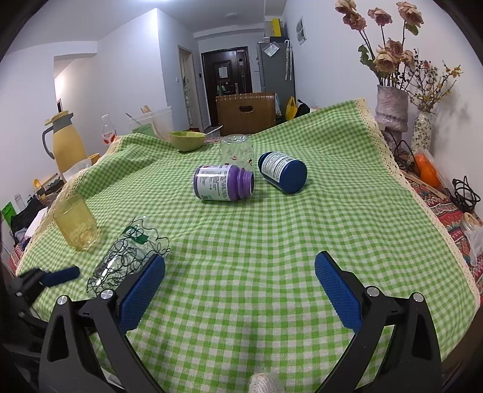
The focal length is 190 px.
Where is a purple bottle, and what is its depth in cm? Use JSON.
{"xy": [213, 182], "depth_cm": 30.3}
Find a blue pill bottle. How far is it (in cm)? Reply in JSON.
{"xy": [286, 172], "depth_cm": 30.6}
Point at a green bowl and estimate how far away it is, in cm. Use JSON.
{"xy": [185, 141], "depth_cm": 57.4}
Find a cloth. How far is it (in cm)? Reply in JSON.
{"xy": [240, 303], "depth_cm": 17.0}
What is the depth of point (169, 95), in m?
2.456
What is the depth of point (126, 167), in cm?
51.2
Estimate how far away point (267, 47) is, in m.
2.199
